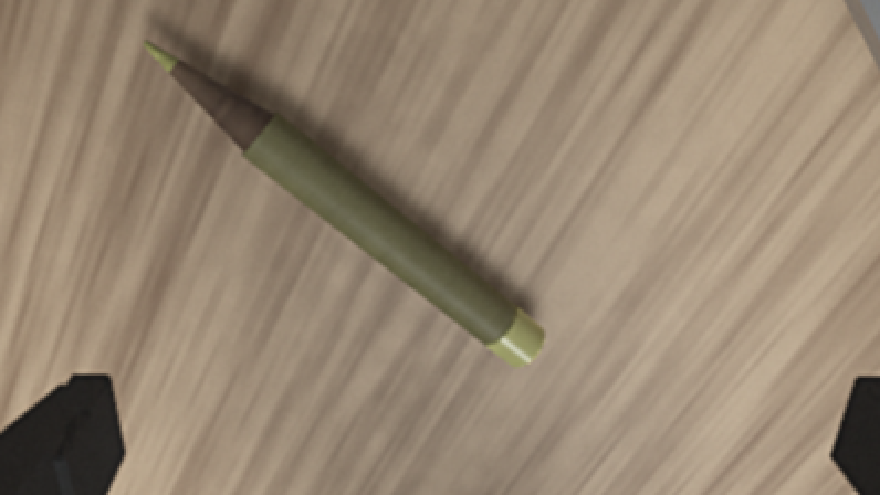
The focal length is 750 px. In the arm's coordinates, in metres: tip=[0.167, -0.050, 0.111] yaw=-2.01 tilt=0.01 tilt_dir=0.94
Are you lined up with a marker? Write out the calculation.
Marker: pixel (361, 215)
Going straight down, the gripper lands at: (448, 192)
Offset right in the image ≈ -0.022 m
Offset up in the image ≈ -0.001 m
Image right, in the arm's axes = (cos(yaw), sin(yaw)) = (cos(-2.01), sin(-2.01)) = (-0.425, -0.905)
Image up, in the arm's axes = (-sin(yaw), cos(yaw)) = (0.905, -0.425)
Move = offset right × image right + offset up × image up = -0.022 × (-0.425, -0.905) + (-0.001) × (0.905, -0.425) = (0.008, 0.020) m
Target = tip + move = (0.167, -0.050) + (0.008, 0.020) = (0.175, -0.030) m
Length of the move = √(0.008² + 0.020²) = 0.022 m
Lined up (within 0.02 m)? 0.022 ≥ 0.02, so no
